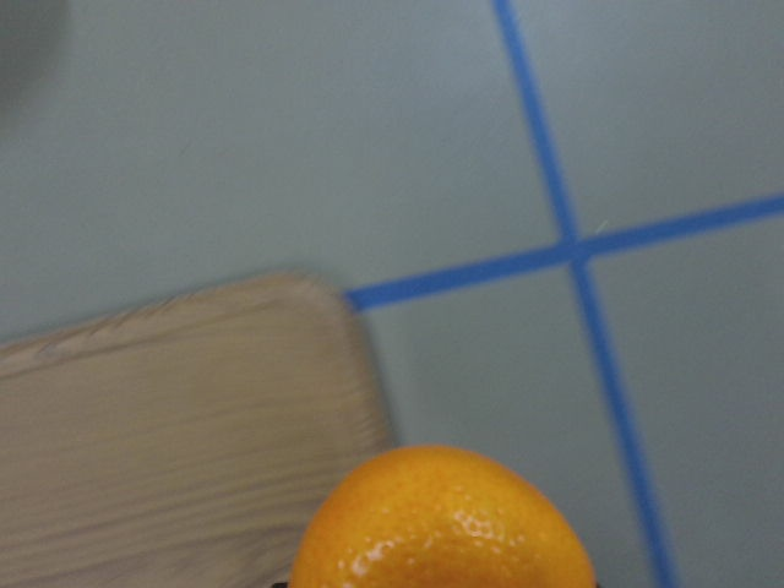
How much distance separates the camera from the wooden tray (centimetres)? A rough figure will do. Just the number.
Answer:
22
